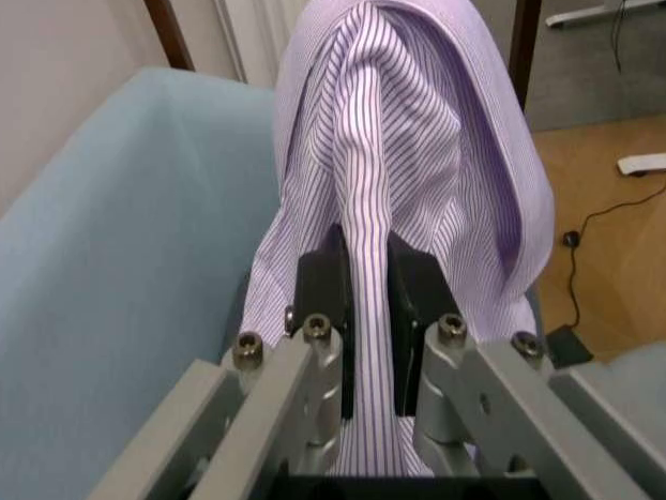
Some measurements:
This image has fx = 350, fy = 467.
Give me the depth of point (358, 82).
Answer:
Approximately 144 mm
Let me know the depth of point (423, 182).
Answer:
Approximately 164 mm
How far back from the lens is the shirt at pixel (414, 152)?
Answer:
Approximately 159 mm
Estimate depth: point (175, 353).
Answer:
Approximately 622 mm
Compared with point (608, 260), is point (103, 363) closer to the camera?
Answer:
Yes
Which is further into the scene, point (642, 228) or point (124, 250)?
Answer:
Point (642, 228)
